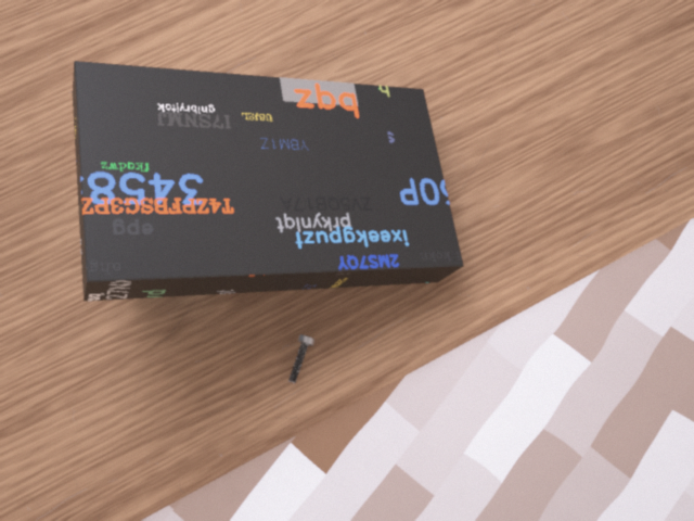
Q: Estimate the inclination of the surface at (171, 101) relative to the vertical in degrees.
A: 67
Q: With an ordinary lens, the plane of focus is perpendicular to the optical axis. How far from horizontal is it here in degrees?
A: 17
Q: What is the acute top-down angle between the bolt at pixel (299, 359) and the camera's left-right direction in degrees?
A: 72
